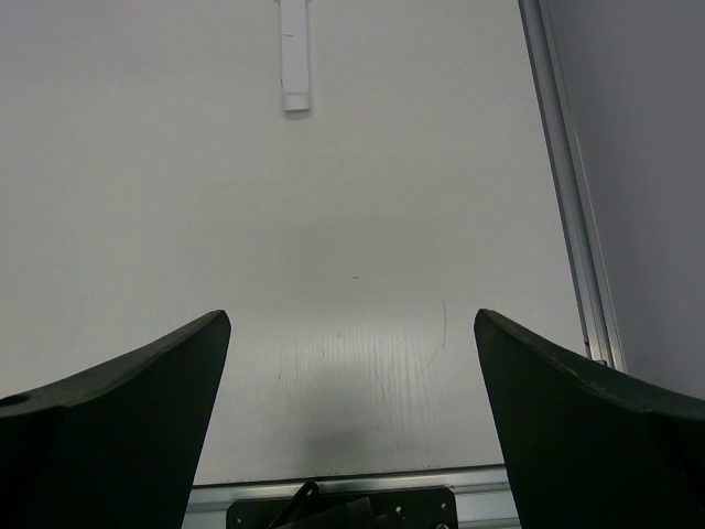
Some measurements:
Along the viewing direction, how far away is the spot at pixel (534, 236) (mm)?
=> That's 447 mm.
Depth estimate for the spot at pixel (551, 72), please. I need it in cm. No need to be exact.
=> The camera is 51 cm from the spot at pixel (551, 72).
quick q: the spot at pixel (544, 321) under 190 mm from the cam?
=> no
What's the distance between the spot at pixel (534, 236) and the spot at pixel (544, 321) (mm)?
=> Approximately 89 mm.
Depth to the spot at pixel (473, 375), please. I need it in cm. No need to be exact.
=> 41 cm or so.
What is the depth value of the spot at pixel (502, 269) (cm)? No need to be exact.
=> Close to 44 cm.
